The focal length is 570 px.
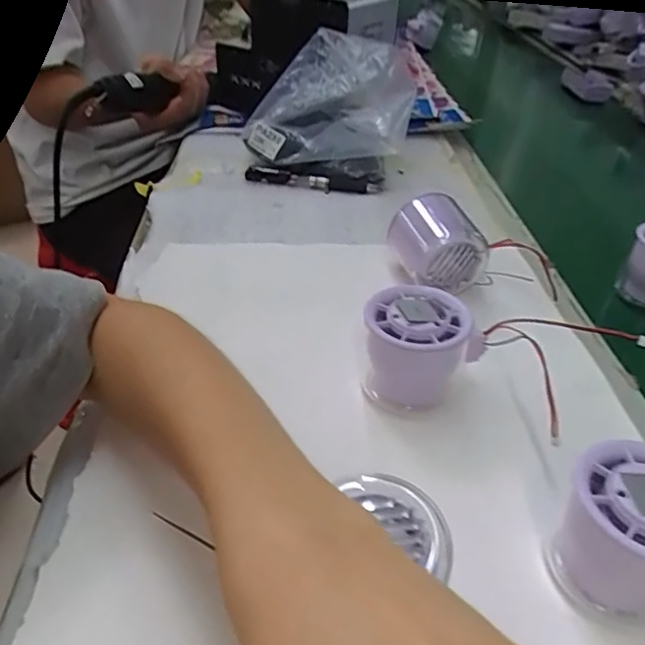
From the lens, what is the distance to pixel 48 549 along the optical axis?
25.1 centimetres

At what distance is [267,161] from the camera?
570 millimetres

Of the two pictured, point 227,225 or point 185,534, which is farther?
point 227,225

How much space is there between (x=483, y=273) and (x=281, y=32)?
34.3 cm

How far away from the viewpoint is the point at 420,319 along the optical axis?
0.304 metres

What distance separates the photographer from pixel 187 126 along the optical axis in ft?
2.303

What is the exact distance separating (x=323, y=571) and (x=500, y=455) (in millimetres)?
198

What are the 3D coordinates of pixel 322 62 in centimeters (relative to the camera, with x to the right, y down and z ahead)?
(0.1, -26.6, 58.3)

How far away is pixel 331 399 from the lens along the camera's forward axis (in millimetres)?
353

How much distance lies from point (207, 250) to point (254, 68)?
33.2cm

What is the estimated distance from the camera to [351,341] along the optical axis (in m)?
0.376

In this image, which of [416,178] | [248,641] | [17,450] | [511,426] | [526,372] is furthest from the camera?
[416,178]

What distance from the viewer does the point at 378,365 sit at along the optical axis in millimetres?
318

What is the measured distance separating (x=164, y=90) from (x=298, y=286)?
1.237ft

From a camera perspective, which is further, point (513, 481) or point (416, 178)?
point (416, 178)

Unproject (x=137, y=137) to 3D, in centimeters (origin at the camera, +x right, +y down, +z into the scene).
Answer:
(-29.9, -29.9, 91.8)

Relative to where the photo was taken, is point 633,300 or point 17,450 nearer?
point 17,450

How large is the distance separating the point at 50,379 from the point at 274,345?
175mm

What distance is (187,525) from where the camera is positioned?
10.36 inches

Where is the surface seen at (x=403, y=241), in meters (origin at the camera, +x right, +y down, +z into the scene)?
(0.061, -0.061, 0.426)

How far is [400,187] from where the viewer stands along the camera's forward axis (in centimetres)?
58.0

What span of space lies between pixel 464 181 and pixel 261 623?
1.757 ft

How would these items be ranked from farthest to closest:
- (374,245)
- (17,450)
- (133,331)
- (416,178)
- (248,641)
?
(416,178) → (374,245) → (17,450) → (133,331) → (248,641)
